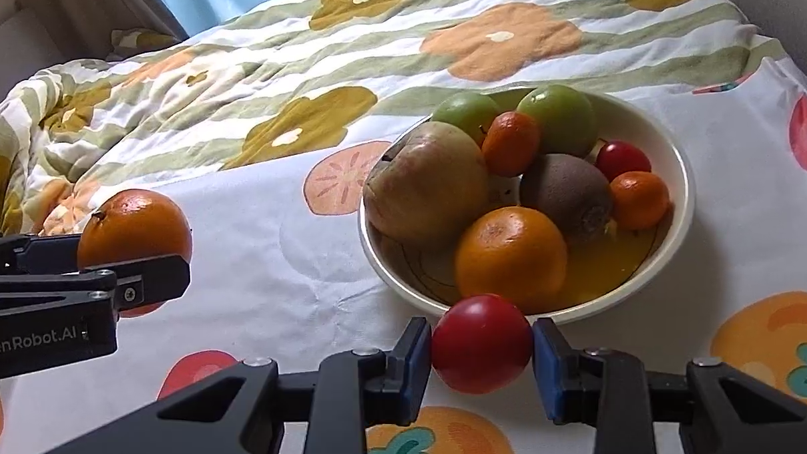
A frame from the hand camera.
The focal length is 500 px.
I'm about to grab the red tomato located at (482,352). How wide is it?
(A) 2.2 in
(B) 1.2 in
B
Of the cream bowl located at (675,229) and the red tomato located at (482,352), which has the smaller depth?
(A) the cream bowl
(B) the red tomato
B
